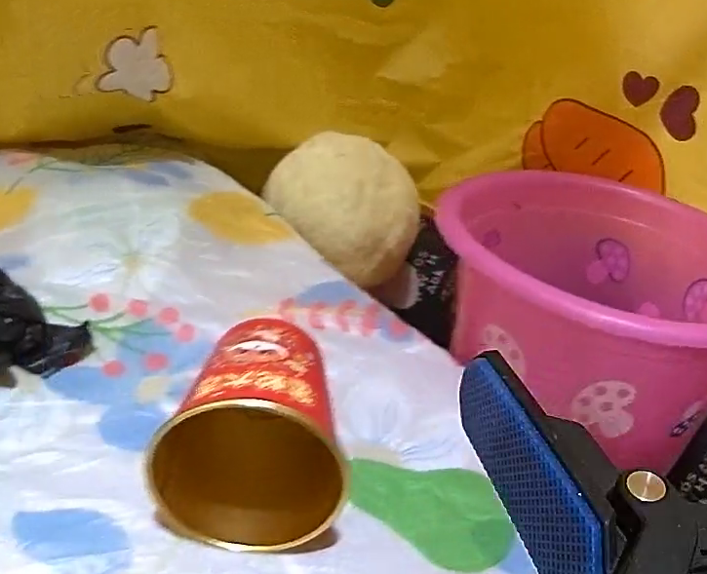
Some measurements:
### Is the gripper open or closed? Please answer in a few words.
Unclear; only one jaw is visible.

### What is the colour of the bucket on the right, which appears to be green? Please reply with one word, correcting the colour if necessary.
Pink

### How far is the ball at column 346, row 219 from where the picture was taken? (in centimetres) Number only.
48

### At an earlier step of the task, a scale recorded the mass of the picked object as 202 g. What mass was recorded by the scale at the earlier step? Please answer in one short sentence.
The scale recorded a mass of 202 g.

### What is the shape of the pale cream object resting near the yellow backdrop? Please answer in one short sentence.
The pale cream object is roughly spherical.

